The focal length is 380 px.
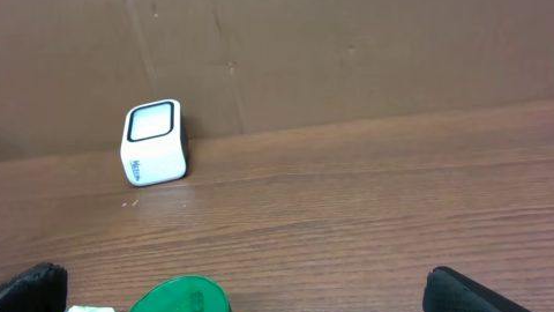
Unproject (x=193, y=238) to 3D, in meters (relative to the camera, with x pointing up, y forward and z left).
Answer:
(-0.092, 0.416, 0.094)

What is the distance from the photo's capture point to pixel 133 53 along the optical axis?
0.614 m

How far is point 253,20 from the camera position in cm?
56.2

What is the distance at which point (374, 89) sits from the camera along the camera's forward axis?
592 mm

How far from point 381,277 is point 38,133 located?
2.361 feet

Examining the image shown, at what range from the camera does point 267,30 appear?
568 mm

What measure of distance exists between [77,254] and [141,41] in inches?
14.02

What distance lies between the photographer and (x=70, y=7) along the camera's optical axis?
58.8 cm

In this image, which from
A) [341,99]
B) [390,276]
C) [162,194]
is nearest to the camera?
[390,276]

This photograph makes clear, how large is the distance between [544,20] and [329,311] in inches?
18.98

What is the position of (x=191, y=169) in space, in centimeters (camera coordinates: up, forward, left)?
(-2.0, 56.8, 13.3)

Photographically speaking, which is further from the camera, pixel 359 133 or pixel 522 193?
pixel 359 133

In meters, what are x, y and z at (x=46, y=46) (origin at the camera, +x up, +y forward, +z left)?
(0.195, 0.630, 0.412)

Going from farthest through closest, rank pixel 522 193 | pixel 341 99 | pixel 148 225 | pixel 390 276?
pixel 341 99, pixel 148 225, pixel 522 193, pixel 390 276

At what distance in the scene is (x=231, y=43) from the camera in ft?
1.918

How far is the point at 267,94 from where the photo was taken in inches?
24.39

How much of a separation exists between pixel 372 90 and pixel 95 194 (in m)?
0.453

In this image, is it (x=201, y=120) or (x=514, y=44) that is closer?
(x=514, y=44)

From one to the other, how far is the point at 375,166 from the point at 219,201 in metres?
0.202

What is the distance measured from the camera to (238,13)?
1.837 ft

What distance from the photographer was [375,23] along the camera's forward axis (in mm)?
544

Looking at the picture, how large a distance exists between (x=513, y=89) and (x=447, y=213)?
0.960ft

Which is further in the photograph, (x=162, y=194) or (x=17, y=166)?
(x=17, y=166)
